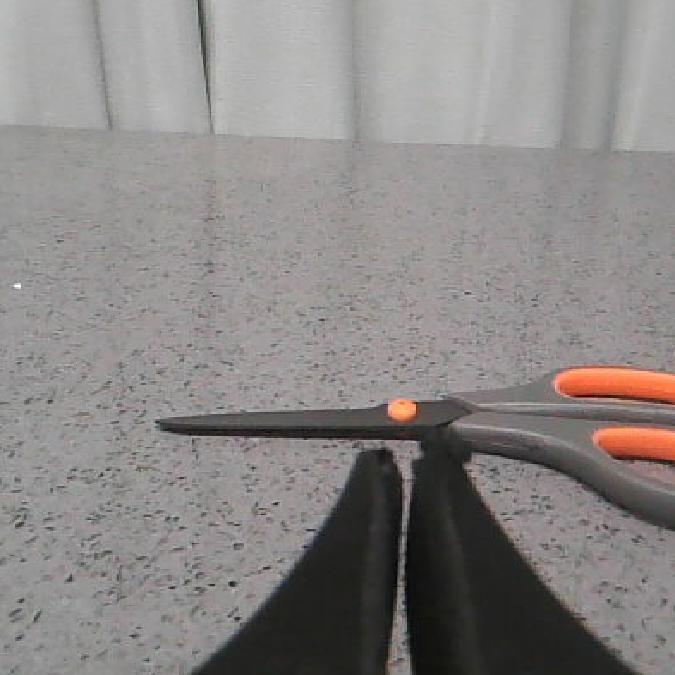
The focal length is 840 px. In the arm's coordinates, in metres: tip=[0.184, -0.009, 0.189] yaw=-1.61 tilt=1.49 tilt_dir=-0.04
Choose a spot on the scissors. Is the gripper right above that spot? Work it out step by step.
Scissors: at (576, 419)
Where the gripper would land: below the picture
Offset right in the picture ≈ 0.064 m
Offset up in the picture ≈ 0.148 m
Picture right, in the arm's axes = (cos(yaw), sin(yaw)) = (cos(-1.61), sin(-1.61)) = (-0.039, -0.999)
Picture up, in the arm's axes = (-sin(yaw), cos(yaw)) = (0.999, -0.039)
Move = offset right · picture right + offset up · picture up = 0.064 · (-0.039, -0.999) + 0.148 · (0.999, -0.039) = (0.145, -0.070) m
New position = tip + move = (0.184, -0.009) + (0.145, -0.070) = (0.329, -0.079) m
Length of the move = √(0.145² + (-0.070)²) = 0.161 m
Lined up (within 0.02 m)? 0.161 ≥ 0.02, so no
